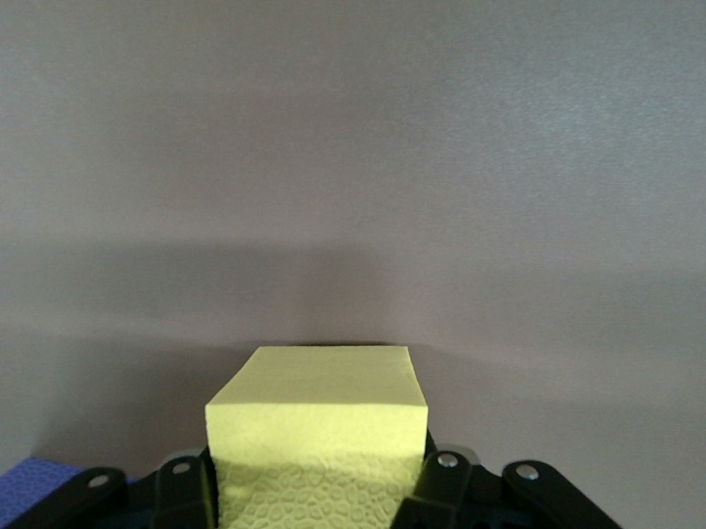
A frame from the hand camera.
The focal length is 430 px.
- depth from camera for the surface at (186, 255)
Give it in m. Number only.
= 0.185
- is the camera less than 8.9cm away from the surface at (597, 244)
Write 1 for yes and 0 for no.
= 0
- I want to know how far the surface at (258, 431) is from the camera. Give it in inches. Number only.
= 4.5
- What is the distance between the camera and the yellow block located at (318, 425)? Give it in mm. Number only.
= 113
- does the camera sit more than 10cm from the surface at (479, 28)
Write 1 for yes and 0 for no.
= 1
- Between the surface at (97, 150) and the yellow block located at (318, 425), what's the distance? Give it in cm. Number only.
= 15.3
